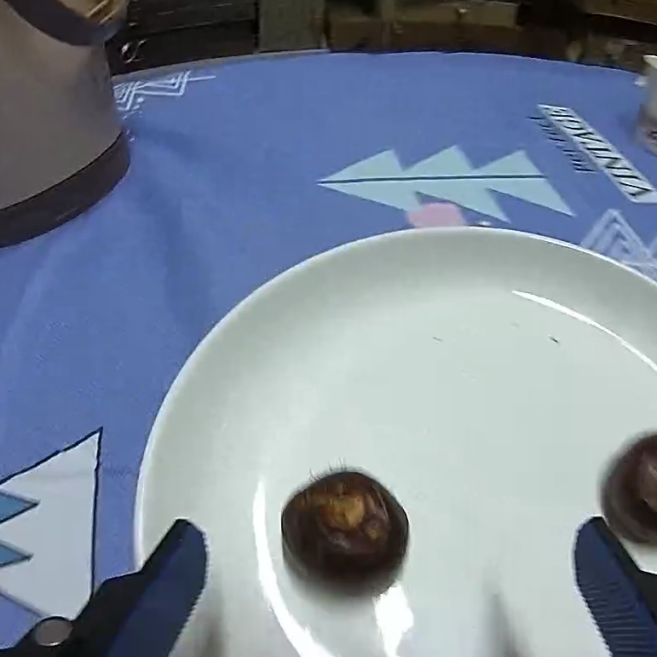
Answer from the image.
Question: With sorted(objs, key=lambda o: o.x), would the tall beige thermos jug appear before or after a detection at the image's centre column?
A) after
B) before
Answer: B

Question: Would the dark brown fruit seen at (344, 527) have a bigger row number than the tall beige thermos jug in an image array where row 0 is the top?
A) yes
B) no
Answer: A

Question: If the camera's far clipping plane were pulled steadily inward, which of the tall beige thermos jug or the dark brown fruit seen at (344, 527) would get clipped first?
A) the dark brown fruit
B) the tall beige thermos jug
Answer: B

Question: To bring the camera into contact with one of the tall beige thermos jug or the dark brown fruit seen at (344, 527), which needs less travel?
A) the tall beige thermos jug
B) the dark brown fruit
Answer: B

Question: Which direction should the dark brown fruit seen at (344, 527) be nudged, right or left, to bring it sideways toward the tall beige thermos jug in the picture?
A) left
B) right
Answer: A

